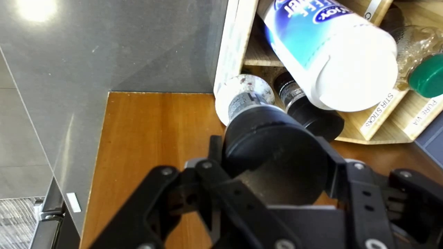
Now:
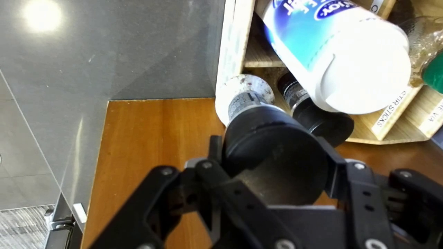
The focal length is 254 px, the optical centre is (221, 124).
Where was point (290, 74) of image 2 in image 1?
[287, 74]
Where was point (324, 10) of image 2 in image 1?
[322, 14]
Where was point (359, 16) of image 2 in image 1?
[354, 22]
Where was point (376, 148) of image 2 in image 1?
[363, 148]
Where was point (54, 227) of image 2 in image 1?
[44, 217]
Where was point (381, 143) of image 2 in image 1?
[368, 143]
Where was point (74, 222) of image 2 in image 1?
[65, 213]
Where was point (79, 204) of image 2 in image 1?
[72, 193]
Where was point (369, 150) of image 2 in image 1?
[357, 149]
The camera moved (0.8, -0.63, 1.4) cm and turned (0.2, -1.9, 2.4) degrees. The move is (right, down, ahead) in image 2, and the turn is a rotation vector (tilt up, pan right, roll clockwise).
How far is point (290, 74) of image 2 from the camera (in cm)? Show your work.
Same point in image 1: (287, 74)
Lens distortion: small
Corrected for the turn = (287, 74) rotated by (-0.2, 1.9, -2.4) degrees = (294, 72)
Shift in x = 294 - 290 = 4 px, too small to triangulate
Estimated depth ~ 36.2 cm
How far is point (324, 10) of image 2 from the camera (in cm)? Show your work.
Same point in image 1: (322, 14)
Lens distortion: small
Corrected for the turn = (322, 14) rotated by (-0.2, 1.9, -2.4) degrees = (327, 9)
Shift in x = 327 - 324 = 3 px, too small to triangulate
Estimated depth ~ 20.4 cm
